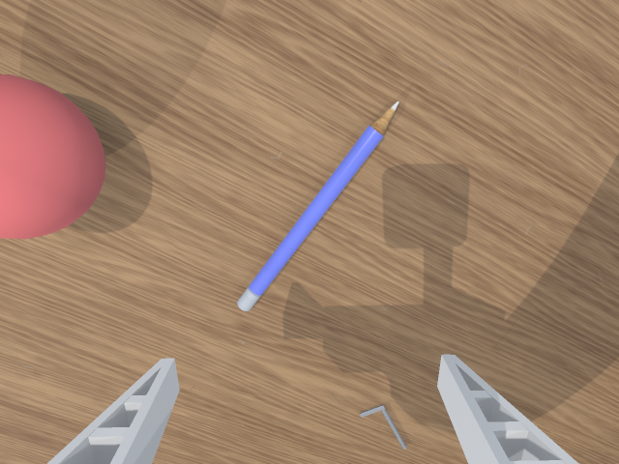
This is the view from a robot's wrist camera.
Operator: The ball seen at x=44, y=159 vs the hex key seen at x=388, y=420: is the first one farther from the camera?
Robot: No
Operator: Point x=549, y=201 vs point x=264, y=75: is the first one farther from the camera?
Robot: Yes
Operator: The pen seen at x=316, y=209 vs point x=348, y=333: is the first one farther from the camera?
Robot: No
